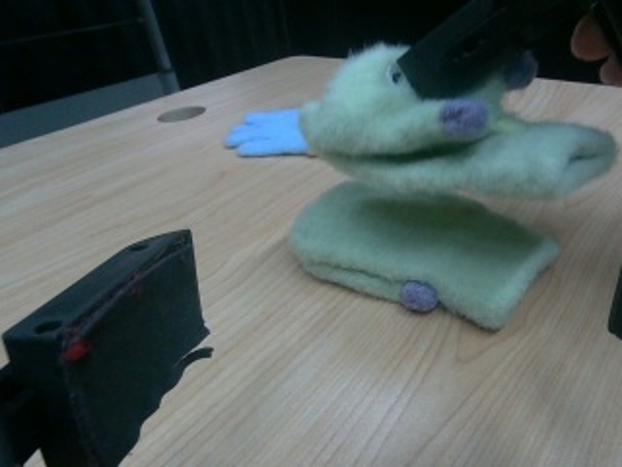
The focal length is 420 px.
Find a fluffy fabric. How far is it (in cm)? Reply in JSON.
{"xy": [378, 240], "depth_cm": 18.9}
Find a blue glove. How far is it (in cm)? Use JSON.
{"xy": [267, 137], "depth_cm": 34.1}
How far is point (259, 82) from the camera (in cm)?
52.4
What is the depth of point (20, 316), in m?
0.198
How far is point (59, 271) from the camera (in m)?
0.224
